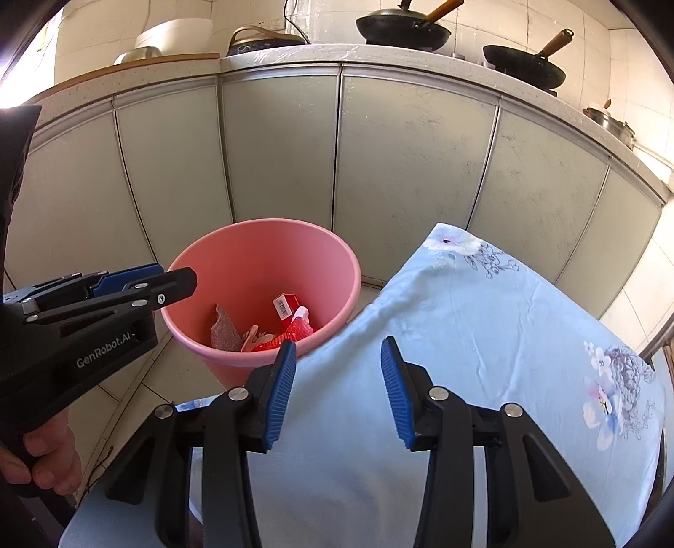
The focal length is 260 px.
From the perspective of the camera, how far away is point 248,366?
7.71 inches

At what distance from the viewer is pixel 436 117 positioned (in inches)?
19.67

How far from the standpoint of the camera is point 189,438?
0.196 feet

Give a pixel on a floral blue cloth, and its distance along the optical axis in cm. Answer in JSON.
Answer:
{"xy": [484, 337], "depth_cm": 22.6}

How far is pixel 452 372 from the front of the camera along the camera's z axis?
0.654ft

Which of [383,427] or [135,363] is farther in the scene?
[135,363]

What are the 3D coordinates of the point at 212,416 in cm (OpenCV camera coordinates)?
(-3.6, 3.9, 6.3)

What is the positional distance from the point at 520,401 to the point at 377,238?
2.132 ft

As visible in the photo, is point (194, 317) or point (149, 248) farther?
point (149, 248)

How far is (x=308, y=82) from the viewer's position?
0.522 meters

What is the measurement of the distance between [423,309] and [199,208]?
71.9cm

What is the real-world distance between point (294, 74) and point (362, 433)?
746 mm

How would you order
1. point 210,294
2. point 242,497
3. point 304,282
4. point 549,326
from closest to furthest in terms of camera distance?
point 242,497
point 549,326
point 210,294
point 304,282

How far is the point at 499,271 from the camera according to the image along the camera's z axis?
11.37 inches

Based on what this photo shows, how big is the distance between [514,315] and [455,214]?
474mm

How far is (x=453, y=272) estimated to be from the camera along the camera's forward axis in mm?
284

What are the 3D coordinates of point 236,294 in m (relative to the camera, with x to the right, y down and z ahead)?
(-0.152, 0.020, 0.378)

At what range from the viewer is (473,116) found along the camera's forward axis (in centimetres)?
46.4
